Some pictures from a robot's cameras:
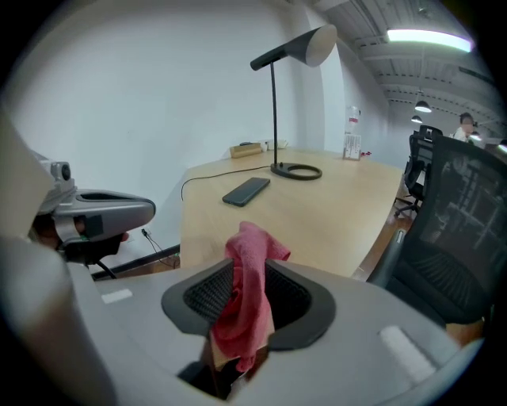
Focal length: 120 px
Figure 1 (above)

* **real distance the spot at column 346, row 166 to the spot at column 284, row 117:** 90.3 centimetres
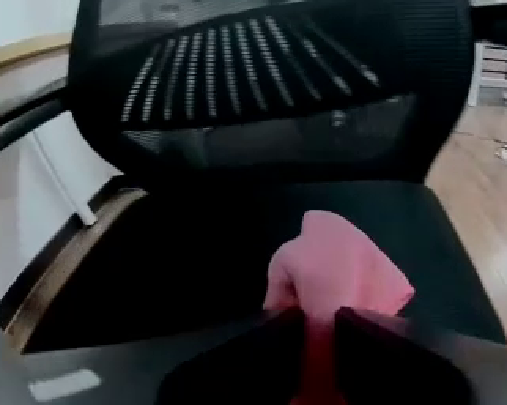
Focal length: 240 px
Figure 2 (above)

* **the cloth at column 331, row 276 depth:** 11.0 centimetres
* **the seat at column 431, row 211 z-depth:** 21.8 centimetres
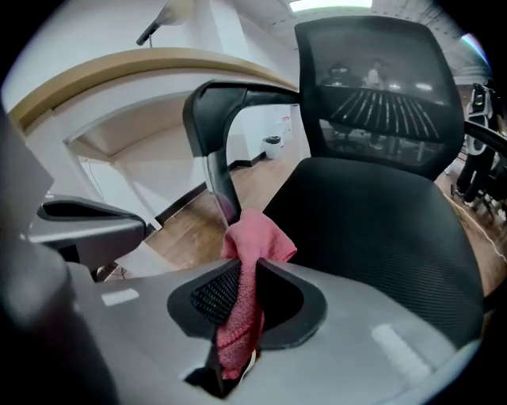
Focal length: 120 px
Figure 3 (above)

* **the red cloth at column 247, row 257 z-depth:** 10.2 centimetres
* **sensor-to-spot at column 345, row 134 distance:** 26.5 centimetres
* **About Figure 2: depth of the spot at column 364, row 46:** 17.4 centimetres
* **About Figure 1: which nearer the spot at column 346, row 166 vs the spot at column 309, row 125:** the spot at column 346, row 166
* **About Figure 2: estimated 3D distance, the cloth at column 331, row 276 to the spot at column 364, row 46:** 19.9 centimetres
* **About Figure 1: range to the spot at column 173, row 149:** 75.3 centimetres
